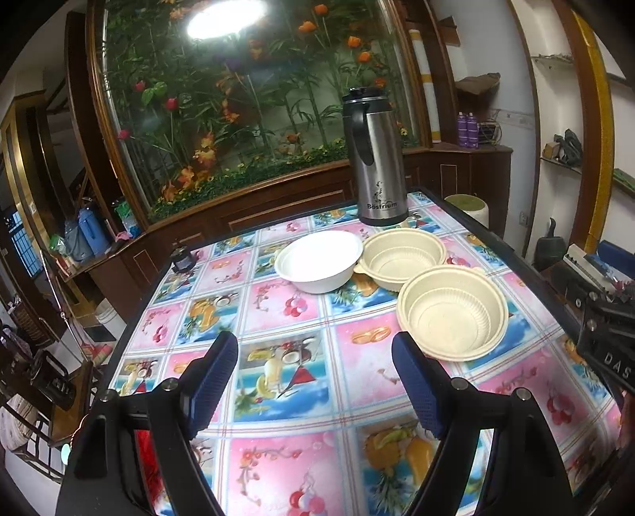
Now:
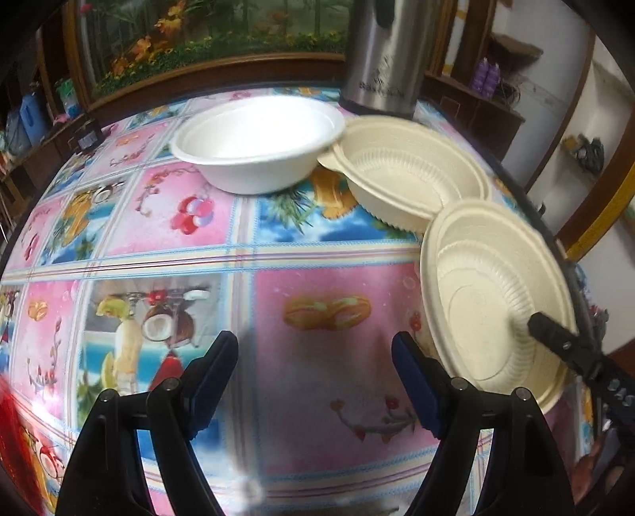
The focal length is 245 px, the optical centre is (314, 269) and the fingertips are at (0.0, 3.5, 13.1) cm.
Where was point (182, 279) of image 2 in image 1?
[300, 335]
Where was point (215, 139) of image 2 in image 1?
[295, 265]
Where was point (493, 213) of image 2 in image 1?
[444, 270]
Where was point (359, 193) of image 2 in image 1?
[377, 281]
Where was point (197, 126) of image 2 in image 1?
[284, 258]
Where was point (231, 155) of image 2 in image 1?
[310, 275]
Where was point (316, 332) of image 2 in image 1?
[368, 344]
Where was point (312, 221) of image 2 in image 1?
[358, 299]
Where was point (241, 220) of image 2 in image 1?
[322, 305]
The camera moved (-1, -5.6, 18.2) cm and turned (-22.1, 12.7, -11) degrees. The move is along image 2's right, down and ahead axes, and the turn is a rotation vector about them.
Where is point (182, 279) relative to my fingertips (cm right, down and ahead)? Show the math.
Match in image 1: (300, 335)
Lens distortion: too large to triangulate
Depth by eye ≈ 14.9 cm
Right of the camera ≈ -9.0 cm
Down from the camera ≈ 0.7 cm
Offset = (right, down, depth) - fingertips = (-9.0, 0.7, 14.9) - (0.0, 3.5, 13.1) = (-9.0, -2.8, 1.8) cm
Would the fingertips close on that exact spot? no
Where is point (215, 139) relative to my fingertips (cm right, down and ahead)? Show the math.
Match in image 1: (295, 265)
Lens distortion: too large to triangulate
Depth by eye ≈ 20.1 cm
Right of the camera ≈ -9.7 cm
Down from the camera ≈ -12.7 cm
Offset = (right, down, depth) - fingertips = (-9.7, -12.7, 20.1) - (0.0, 3.5, 13.1) = (-9.7, -16.2, 7.0) cm
Would the fingertips close on that exact spot? no
